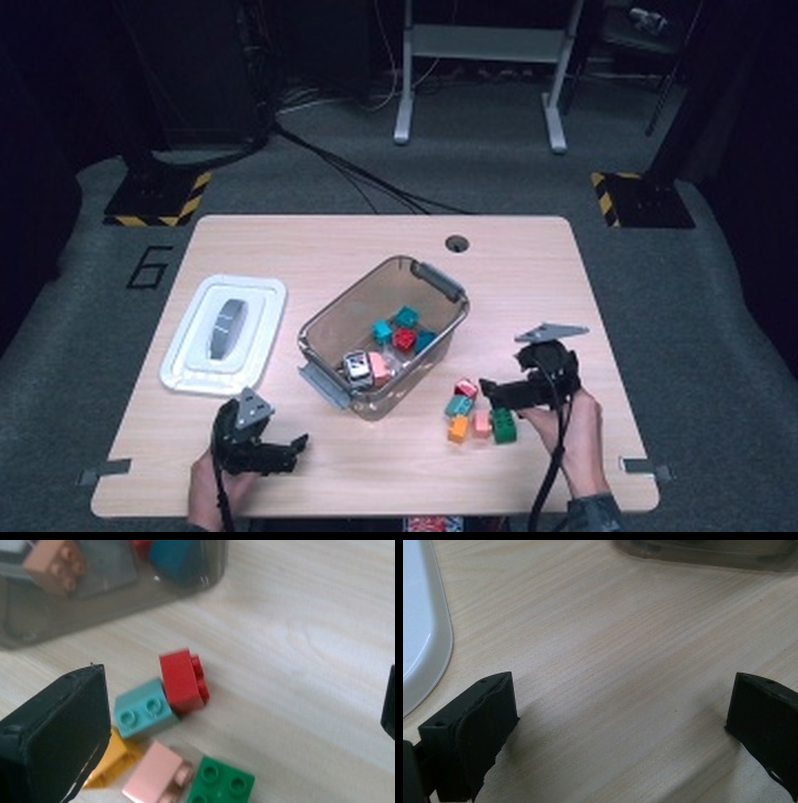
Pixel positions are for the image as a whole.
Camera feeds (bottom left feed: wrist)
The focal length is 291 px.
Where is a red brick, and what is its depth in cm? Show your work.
Pixel: (183, 679)
Endpoints: (176, 651), (191, 710)
Apparent size = √((191 - 176)² + (710 - 651)²) = 61 px
Physical size ≈ 3.9 cm
Depth = focal length · physical size / apparent size = 291 · 3.9 / 61 = 18.6 cm
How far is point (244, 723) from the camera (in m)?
0.191
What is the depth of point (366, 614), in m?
0.217
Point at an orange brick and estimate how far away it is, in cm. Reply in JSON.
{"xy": [112, 758], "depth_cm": 15.8}
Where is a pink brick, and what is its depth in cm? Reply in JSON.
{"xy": [156, 782], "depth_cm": 15.1}
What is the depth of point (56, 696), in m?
0.068
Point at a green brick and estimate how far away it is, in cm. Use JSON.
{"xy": [219, 787], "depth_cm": 15.8}
